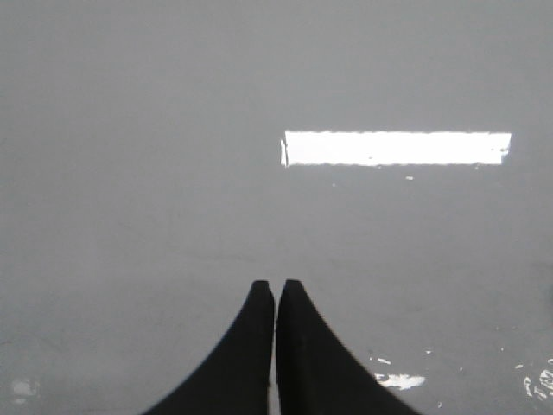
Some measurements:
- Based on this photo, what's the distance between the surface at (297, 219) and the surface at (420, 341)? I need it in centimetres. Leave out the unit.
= 9.5
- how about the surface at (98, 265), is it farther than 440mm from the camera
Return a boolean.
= false
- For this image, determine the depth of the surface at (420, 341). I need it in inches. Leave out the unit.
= 9.3
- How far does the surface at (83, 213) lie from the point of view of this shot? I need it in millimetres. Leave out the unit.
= 243
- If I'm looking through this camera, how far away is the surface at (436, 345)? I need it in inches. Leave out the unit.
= 9.3
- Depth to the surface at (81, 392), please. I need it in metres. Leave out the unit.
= 0.216
